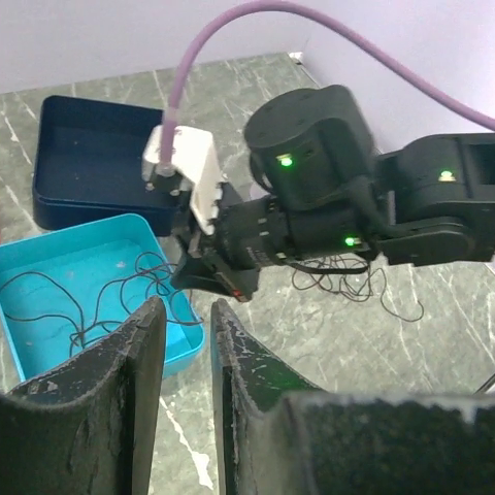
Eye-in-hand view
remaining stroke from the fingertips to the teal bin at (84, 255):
10.0 in
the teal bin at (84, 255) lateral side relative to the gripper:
left
